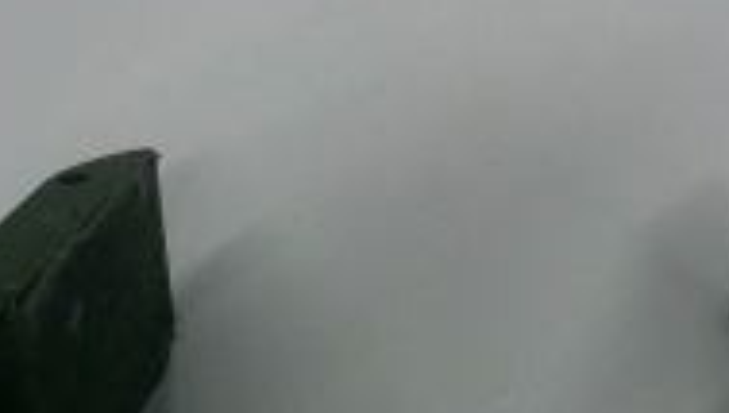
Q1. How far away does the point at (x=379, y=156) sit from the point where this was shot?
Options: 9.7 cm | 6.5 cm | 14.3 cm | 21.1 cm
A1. 14.3 cm

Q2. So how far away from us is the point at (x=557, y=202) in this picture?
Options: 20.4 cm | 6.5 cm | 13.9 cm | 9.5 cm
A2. 13.9 cm

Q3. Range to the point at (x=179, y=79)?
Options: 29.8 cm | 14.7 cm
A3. 14.7 cm

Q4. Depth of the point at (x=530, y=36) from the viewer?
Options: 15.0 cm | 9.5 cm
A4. 15.0 cm

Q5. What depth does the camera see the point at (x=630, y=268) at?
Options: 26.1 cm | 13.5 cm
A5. 13.5 cm

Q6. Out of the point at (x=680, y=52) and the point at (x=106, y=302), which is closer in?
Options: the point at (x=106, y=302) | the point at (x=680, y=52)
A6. the point at (x=106, y=302)

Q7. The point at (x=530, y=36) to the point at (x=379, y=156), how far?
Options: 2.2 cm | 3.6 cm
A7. 3.6 cm

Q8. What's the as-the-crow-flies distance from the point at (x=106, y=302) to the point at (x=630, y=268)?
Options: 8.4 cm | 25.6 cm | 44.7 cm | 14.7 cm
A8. 8.4 cm

